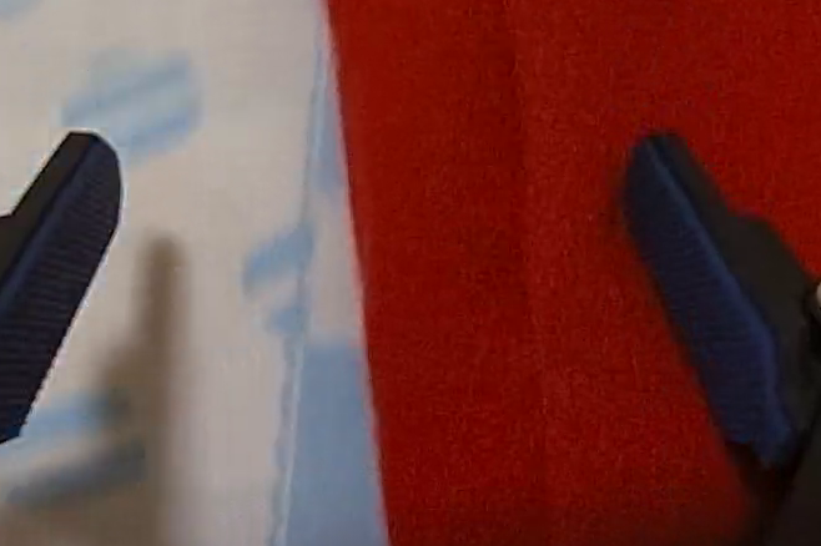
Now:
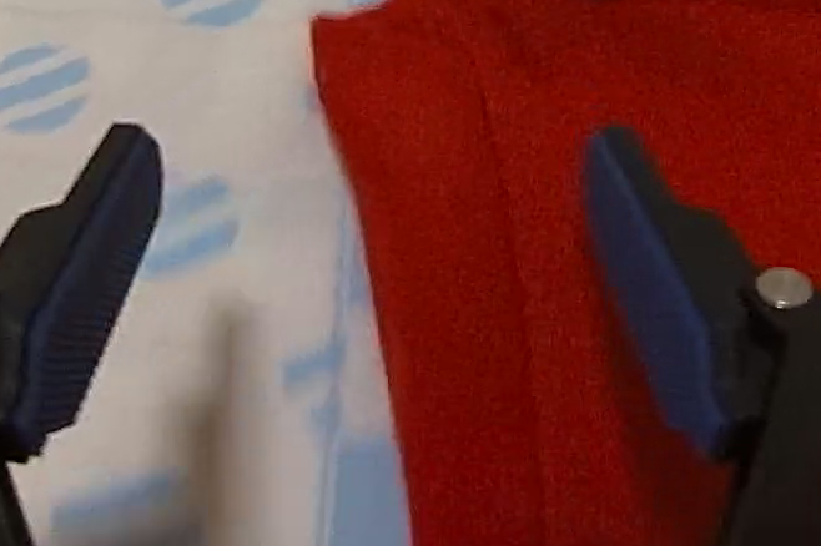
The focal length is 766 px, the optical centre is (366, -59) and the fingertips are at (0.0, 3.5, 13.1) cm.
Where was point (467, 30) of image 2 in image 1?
out of view
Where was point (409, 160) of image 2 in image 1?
[385, 11]
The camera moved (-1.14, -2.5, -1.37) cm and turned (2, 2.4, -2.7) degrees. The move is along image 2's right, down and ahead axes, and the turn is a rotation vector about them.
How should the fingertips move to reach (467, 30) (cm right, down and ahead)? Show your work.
Match in image 1: out of view, so can't triangulate
Depth by eye ≈ 16.3 cm
Right of the camera = (x - centre x) × depth / focal length = (467 - 366) × 16.3 / 766 = 2.1 cm
Down from the camera = (y - centre y) × depth / focal length = (30 - (-59)) × 16.3 / 766 = 1.9 cm
From the fingertips = (right, down, depth) - fingertips = (2.1, 1.9, 16.3) - (0.0, 3.5, 13.1) = (2.1, -1.6, 3.2) cm
Between the fingers? no
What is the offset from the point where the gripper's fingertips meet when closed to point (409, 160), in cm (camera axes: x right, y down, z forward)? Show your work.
Match in image 1: (385, 11)
Lens distortion: small
Corrected for the turn = (385, 11) rotated by (-2, -2.4, 2.7) degrees = (349, 38)
Shift in y = 38 - 160 = -122 px
Pixels from centre = 38 - (-59) = 97 px
Depth = (focal length × move down - pixels from centre × move ahead) / shift = (766 × (-2.5) - 97 × (-1.37)) / (-122) = (-1915 - (-132.89)) / (-122) = -1782.11 / (-122) = 14.6 cm
Right of the camera = (x - centre x) × depth / focal length = (409 - 366) × 14.6 / 766 = 0.8 cm
Down from the camera = (y - centre y) × depth / focal length = (160 - (-59)) × 14.6 / 766 = 4.2 cm
From the fingertips = (right, down, depth) - fingertips = (0.8, 4.2, 14.6) - (0.0, 3.5, 13.1) = (0.8, 0.7, 1.5) cm
Between the fingers? maybe
